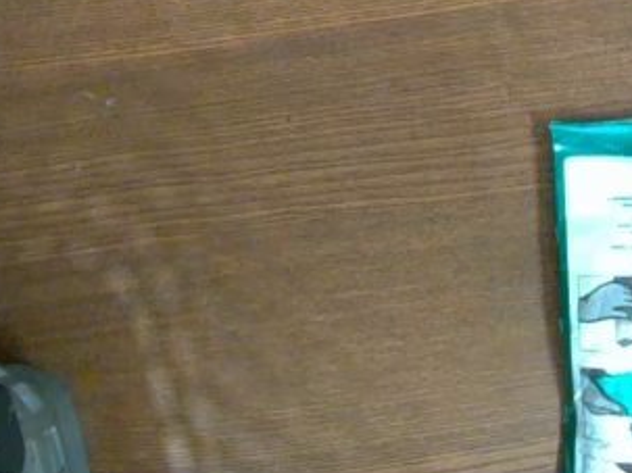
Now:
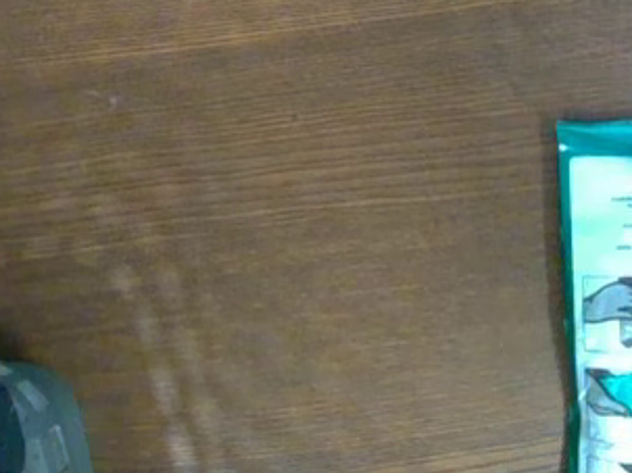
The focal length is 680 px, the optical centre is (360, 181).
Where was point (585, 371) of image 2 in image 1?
[580, 371]
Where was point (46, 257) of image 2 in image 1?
[43, 259]
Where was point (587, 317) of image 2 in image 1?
[582, 317]
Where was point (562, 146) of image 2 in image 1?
[556, 146]
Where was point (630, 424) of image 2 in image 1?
[626, 423]
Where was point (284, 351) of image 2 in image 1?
[280, 352]
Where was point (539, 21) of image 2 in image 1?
[533, 21]
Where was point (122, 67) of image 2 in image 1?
[116, 69]
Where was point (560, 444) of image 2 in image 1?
[556, 444]
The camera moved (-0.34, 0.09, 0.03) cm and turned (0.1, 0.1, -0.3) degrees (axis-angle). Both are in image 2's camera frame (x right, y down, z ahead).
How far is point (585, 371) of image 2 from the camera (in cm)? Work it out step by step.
In image 1: (580, 371)
Lens distortion: small
With the camera's turn undone = (580, 371) rotated by (-0.1, -0.1, 0.3) degrees = (578, 373)
Parallax in x = 578 - 585 = -7 px, too small to triangulate
Depth by eye ~ 35.1 cm
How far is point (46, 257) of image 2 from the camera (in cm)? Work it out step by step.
In image 1: (43, 259)
Lens distortion: small
With the camera's turn undone = (43, 259) rotated by (-0.1, -0.1, 0.3) degrees = (41, 259)
Parallax in x = 41 - 46 = -5 px, too small to triangulate
Depth by eye ~ 38.9 cm
